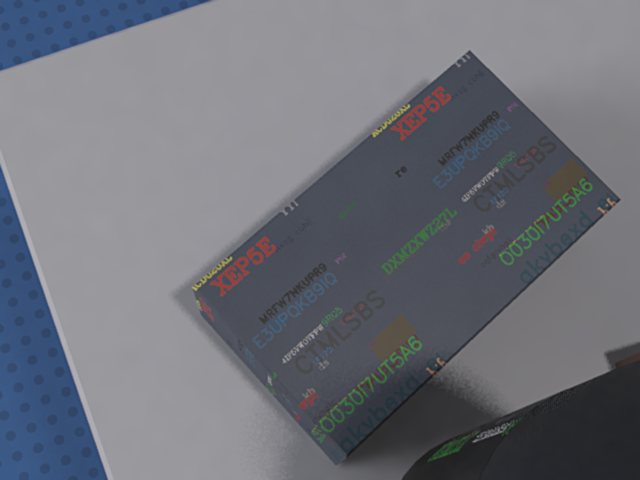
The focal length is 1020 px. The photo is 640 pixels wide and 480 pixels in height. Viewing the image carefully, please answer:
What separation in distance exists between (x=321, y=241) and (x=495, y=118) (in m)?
0.073

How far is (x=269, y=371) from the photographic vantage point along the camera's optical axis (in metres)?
0.318

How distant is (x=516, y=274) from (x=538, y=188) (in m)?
0.031

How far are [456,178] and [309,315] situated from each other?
0.067 meters

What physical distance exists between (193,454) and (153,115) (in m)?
0.128

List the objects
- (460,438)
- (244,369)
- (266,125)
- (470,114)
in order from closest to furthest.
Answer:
(460,438) → (470,114) → (244,369) → (266,125)

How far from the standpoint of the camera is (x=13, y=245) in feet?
3.589

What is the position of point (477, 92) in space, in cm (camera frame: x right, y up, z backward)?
(5.3, 5.0, -34.6)

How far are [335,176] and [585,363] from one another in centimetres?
11.9

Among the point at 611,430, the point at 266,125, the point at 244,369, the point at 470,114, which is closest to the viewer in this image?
the point at 611,430

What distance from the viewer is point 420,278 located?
0.328 metres

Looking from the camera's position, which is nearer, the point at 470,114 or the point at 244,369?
the point at 470,114

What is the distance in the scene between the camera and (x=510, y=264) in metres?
0.331

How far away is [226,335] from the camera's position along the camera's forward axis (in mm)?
346

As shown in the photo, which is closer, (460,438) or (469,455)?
(469,455)

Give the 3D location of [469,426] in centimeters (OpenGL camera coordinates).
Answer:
(5.3, -6.7, -36.5)

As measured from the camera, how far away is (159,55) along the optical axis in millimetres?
397

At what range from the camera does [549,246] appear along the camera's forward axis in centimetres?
33.3

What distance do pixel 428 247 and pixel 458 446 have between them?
7.6 centimetres

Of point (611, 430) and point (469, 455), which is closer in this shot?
point (611, 430)

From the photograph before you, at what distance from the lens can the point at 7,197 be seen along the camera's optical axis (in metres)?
1.107

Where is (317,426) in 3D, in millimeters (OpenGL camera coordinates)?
(-1, -58, -315)

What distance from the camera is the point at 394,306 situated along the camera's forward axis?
325 mm
